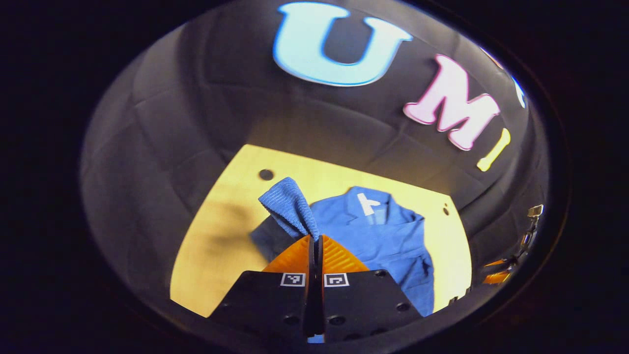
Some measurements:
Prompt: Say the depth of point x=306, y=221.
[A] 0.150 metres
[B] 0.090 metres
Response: A

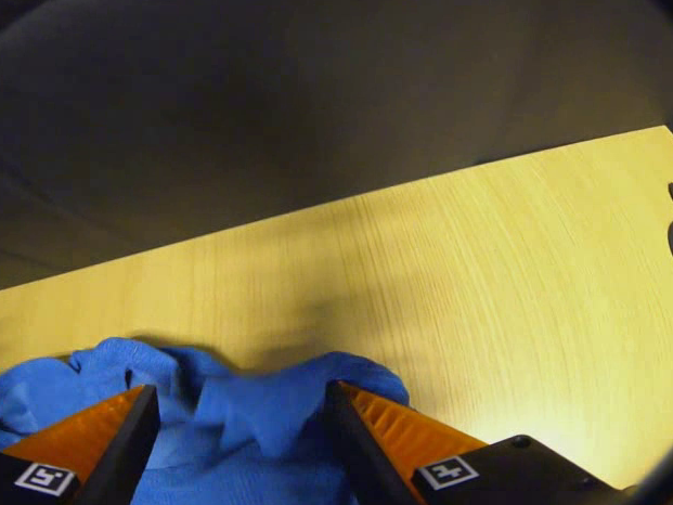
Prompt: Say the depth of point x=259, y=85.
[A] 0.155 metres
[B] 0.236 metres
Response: A

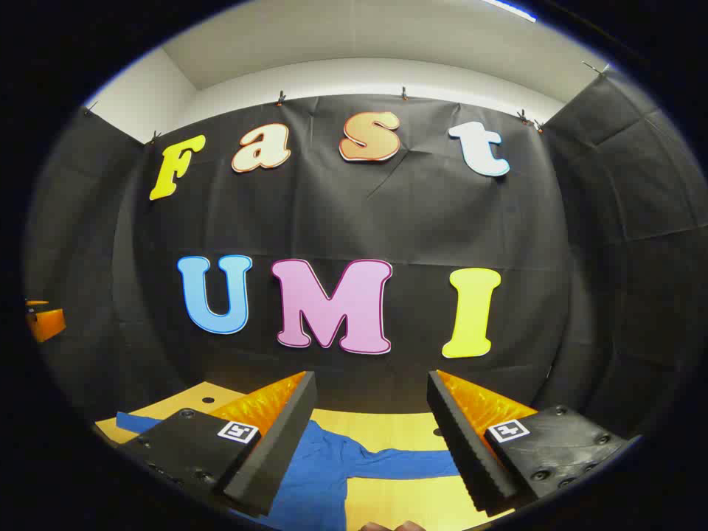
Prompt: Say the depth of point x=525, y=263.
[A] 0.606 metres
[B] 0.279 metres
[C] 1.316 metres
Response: A

